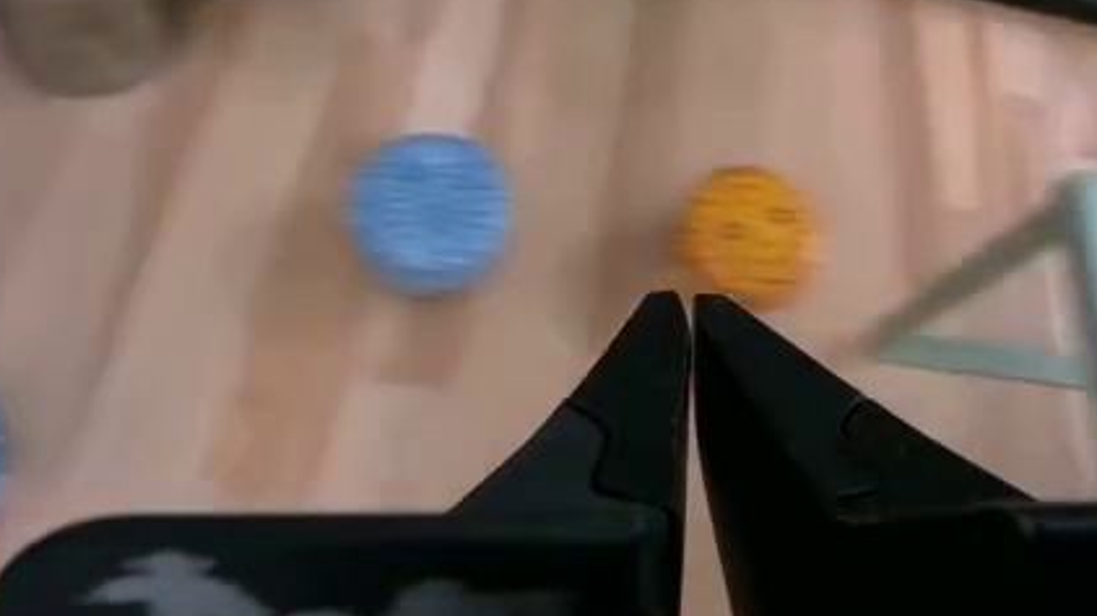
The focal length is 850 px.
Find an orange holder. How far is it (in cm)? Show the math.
Pixel: (747, 232)
Edge pixels: (690, 204), (813, 265)
Apparent span = sqrt((813 - 690)^2 + (265 - 204)^2) = 137 px
Physical span: about 5.8 cm
Distance = focal length * physical span / apparent span = 850 * 5.8 / 137 = 36.0 cm
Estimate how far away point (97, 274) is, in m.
0.330
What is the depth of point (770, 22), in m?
0.468
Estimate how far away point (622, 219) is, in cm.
38.9
